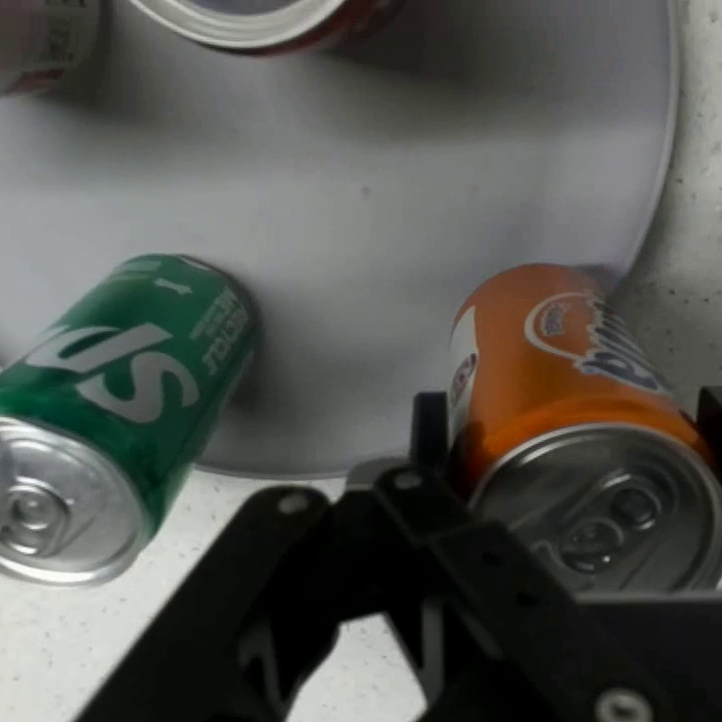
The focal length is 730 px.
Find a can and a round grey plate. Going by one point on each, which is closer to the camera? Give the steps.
Can: at (61, 454), depth ≈ 17.2 cm
Round grey plate: at (369, 171), depth ≈ 24.4 cm
Depths: 17.2 < 24.4
Answer: can
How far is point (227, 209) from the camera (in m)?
0.251
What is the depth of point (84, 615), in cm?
34.0
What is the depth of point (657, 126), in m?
0.227
